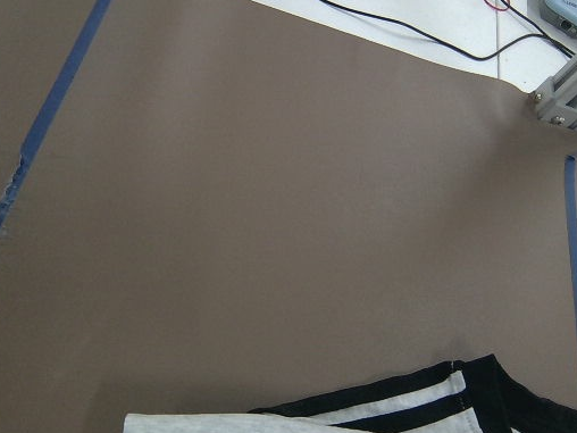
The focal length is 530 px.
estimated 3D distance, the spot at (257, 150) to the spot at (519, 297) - 8 inches
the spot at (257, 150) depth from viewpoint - 15 inches
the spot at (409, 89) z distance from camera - 17 inches
